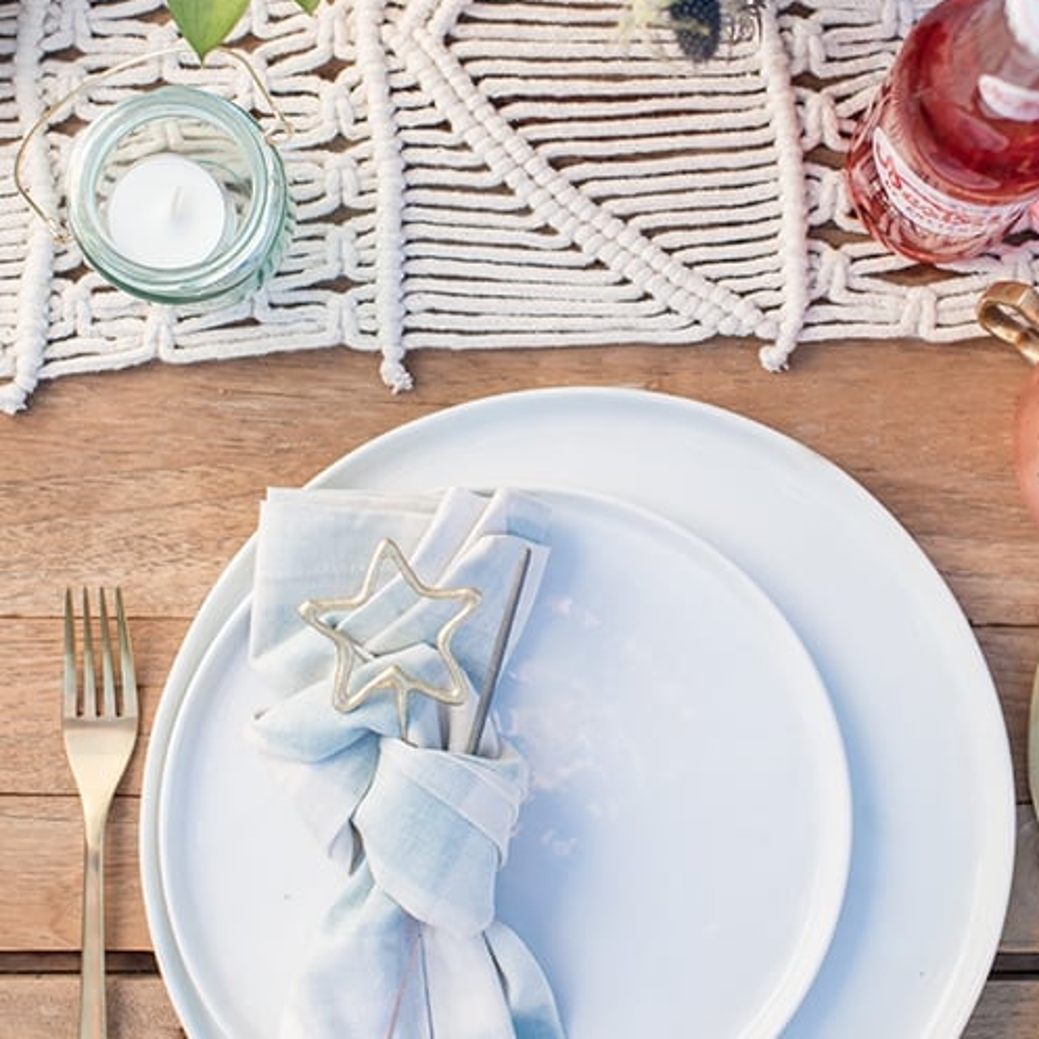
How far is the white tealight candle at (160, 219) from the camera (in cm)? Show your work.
Opposite edges: (104, 211), (230, 211)
Physical size ~ 5.5 cm
Size in the image = 230 - 104 = 126 px
Focal length ~ 1650 px
Distance from the camera = focal length * physical size / size in the image = 1650 * 5.5 / 126 = 72.0 cm
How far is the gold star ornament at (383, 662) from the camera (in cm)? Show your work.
Opposite edges: (399, 546), (400, 734)
Physical size ~ 7.4 cm
Size in the image = sqrt((400 - 399)**2 + (734 - 546)**2) = 188 px
Distance from the camera = focal length * physical size / size in the image = 1650 * 7.4 / 188 = 64.9 cm
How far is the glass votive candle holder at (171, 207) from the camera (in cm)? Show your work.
Opposite edges: (65, 200), (291, 200)
Physical size ~ 9.8 cm
Size in the image = 291 - 65 = 226 px
Distance from the camera = focal length * physical size / size in the image = 1650 * 9.8 / 226 = 71.5 cm
